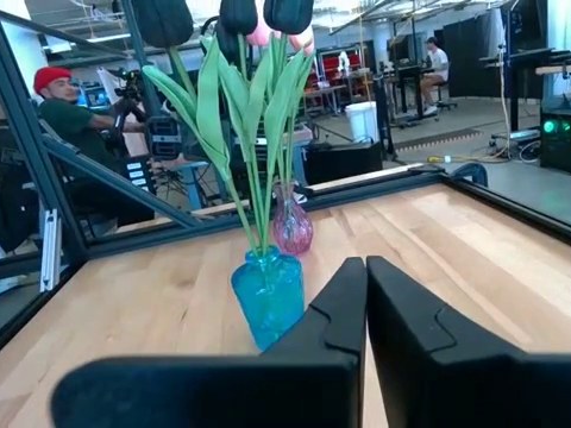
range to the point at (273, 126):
1 foot.
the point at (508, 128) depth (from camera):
13 feet.
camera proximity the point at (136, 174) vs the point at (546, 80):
The point at (136, 174).
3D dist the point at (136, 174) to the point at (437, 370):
7 feet.
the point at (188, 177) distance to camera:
7 feet.
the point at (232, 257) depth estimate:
2 feet.
